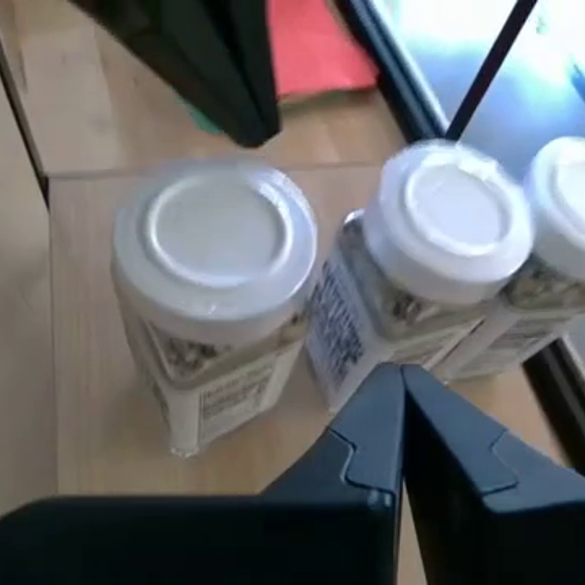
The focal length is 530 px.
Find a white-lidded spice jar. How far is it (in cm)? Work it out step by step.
Pixel: (216, 226)
Endpoints: (121, 308), (304, 308)
Size in pixels = 304 - 121 = 183 px
Real size ~ 4.0 cm
Depth = focal length * real size / size in pixels = 530 * 4.0 / 183 = 11.6 cm
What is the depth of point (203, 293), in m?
0.110
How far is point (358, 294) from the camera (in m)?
0.160
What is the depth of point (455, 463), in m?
0.066
